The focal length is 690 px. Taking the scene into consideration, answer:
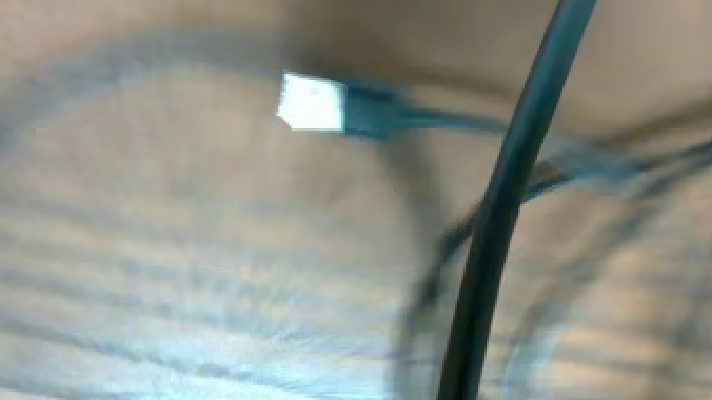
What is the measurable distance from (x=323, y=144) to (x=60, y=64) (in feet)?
0.234

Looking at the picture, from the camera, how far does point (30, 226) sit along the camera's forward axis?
0.636 feet

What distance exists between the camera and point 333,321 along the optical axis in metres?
0.199

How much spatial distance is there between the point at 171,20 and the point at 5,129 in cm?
5.2

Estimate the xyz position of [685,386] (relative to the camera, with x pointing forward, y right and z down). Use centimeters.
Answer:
(20.6, 10.6, 6.0)

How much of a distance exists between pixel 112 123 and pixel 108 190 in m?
0.018

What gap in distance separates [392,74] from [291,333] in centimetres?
7.9

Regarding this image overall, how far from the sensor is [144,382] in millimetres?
197

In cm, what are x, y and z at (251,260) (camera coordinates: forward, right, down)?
(19.7, -2.8, 1.7)

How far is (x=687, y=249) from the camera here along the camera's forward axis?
0.204 meters

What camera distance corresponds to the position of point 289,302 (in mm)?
198

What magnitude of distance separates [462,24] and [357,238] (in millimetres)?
69

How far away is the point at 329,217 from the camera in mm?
198

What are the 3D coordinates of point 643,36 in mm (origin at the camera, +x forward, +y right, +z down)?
(201, 88, -50)

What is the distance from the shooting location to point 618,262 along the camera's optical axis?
20.3 cm

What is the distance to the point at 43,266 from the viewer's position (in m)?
0.195

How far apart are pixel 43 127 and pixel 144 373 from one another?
71 millimetres

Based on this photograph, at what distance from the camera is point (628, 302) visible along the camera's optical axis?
20.4 cm
